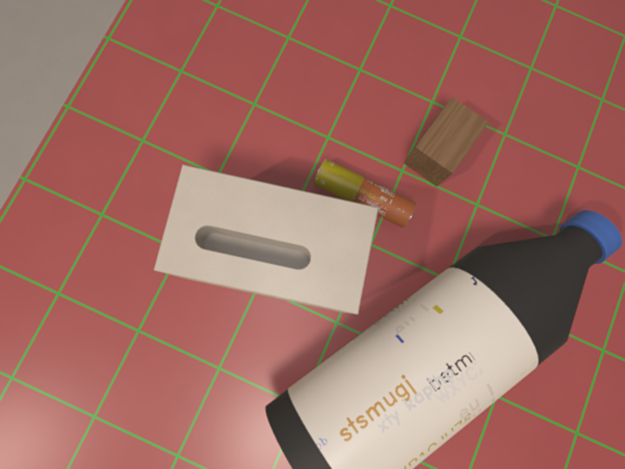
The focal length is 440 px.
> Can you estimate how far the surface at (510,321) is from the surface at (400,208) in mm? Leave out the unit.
94
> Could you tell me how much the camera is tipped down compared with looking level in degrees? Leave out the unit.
80
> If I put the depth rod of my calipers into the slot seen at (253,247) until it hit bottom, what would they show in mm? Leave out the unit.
23
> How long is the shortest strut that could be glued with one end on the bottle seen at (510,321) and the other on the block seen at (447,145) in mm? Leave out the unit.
46
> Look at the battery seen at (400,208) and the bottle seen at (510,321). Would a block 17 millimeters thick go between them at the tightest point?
Yes
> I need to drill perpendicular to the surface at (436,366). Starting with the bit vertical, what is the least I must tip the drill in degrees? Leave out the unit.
10
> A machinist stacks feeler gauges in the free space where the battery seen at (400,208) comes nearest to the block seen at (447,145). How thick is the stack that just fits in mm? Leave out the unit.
22
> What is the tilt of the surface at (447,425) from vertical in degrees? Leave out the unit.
53
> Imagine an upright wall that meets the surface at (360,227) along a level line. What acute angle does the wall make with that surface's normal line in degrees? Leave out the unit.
0
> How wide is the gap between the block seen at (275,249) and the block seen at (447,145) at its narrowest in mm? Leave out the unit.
58
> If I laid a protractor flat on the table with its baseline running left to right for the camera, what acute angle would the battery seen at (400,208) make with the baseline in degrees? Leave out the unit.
26
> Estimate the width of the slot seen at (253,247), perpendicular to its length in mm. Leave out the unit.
12
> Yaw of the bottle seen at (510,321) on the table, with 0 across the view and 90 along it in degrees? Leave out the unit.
36
